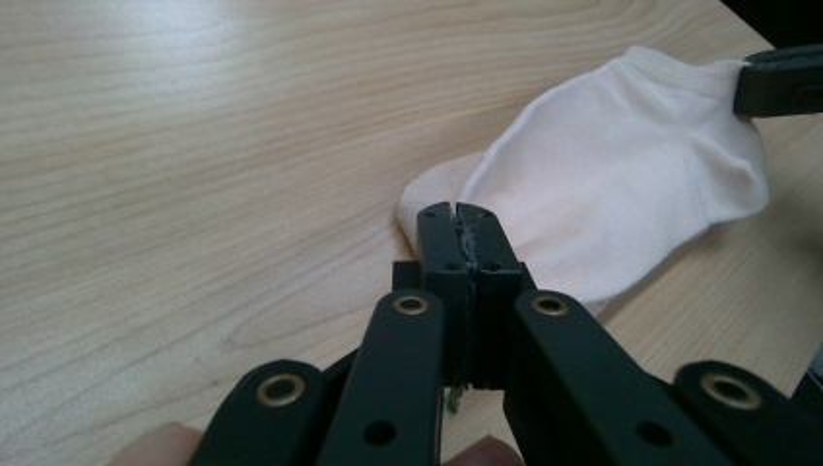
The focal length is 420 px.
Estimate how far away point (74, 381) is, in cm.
9.8
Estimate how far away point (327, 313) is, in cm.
12.7
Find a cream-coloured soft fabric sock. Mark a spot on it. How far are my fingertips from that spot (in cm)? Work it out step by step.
Where the fingertips would meet: pixel (449, 257), depth ≈ 11.2 cm
Cream-coloured soft fabric sock: pixel (622, 166), depth ≈ 17.8 cm
Forward = object depth − fingertip depth = 17.8 − 11.2 = 6.6 cm
Right of the fingertips ≈ 8.0 cm
Down from the fingertips ≈ -3.5 cm
Distance = √(forward² + right² + down²) = √(6.6² + 8.0² + (-3.5)²) = 10.9 cm
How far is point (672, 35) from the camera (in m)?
0.35
